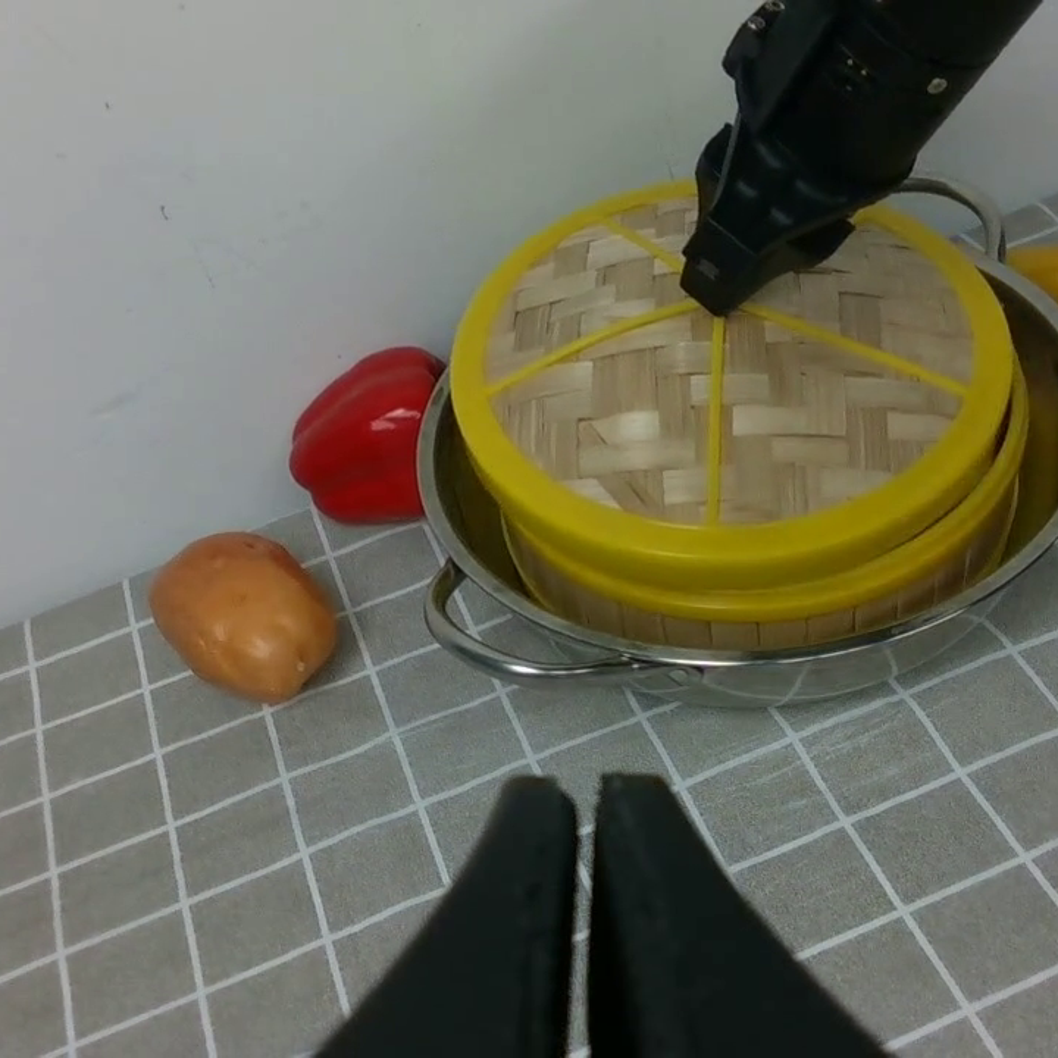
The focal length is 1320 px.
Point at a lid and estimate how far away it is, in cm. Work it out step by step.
Location: (733, 450)
Edge pixels: (452, 356), (1002, 424)
Size in pixels = sqrt((1002 - 452)**2 + (424 - 356)**2) = 554 px
Actual size ~ 21.3 cm
Distance from the camera = focal length * actual size / size in pixels = 1320 * 21.3 / 554 = 50.8 cm
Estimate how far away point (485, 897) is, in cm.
9.2
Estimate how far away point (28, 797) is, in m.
0.545
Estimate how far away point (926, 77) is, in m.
0.384
